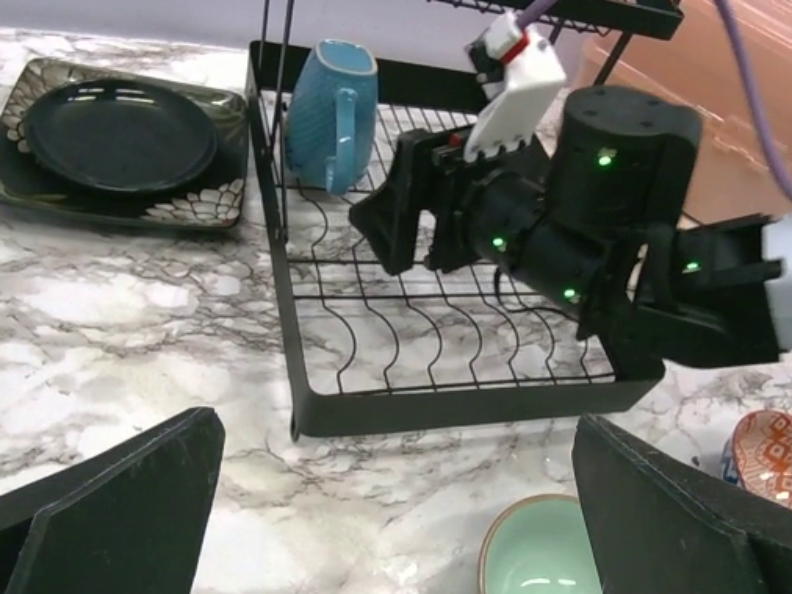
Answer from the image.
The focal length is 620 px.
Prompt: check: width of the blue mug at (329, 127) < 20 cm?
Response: yes

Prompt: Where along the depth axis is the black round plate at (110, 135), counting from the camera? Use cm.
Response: Roughly 51.9 cm from the viewpoint.

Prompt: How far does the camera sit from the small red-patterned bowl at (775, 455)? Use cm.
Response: 52.1 cm or so.

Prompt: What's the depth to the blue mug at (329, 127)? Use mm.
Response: I'd say 501 mm.

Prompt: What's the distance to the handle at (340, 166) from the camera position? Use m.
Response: Somewhere near 0.496 m.

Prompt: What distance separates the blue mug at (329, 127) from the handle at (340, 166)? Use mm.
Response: Roughly 35 mm in a straight line.

